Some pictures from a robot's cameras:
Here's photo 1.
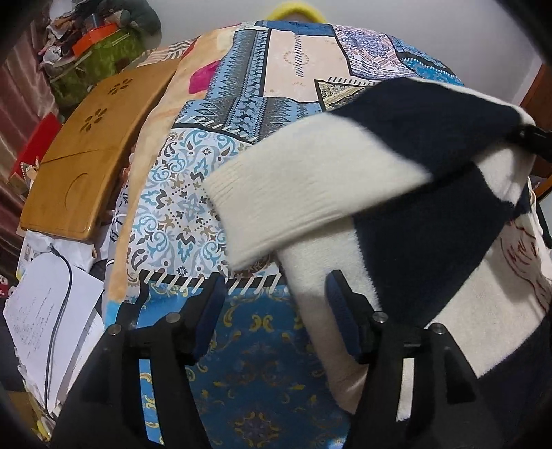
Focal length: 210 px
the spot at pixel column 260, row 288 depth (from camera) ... 12.9 cm
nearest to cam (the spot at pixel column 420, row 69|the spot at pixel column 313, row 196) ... The spot at pixel column 313, row 196
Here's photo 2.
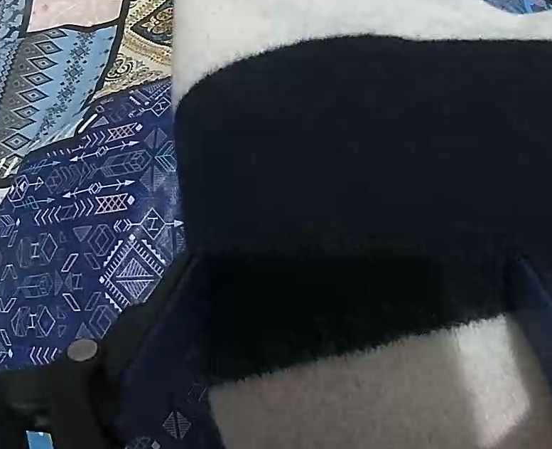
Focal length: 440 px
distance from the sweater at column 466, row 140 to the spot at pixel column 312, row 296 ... 6.1 cm
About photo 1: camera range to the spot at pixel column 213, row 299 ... 10.1 cm
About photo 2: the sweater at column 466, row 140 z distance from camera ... 11.4 cm
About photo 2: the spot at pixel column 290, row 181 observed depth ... 11.9 cm
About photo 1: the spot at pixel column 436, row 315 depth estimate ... 8.9 cm
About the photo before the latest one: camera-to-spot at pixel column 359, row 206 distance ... 11.3 cm
